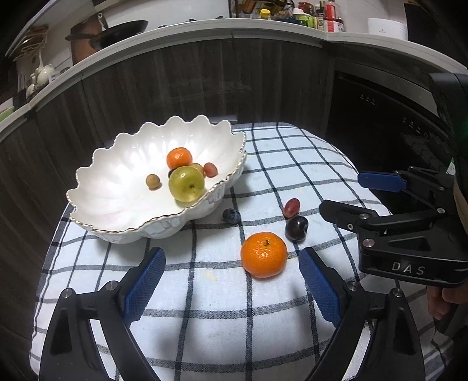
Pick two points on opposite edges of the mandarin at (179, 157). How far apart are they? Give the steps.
True size ≈ 4.2 cm
Opposite edges: (166, 161), (191, 154)
Size in pixels = √((191 − 166)² + (161 − 154)²) = 26 px
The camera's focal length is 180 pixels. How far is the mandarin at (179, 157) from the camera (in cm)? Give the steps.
Distance from the camera = focal length × true size ÷ size in pixels = 180 × 4.2 ÷ 26 = 29.1 cm
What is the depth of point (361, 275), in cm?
14.7
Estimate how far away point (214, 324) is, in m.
0.13
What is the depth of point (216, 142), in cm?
30.4
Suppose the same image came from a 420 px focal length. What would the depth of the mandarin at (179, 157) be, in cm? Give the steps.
Distance from the camera = focal length × true size ÷ size in pixels = 420 × 4.2 ÷ 26 = 67.8 cm
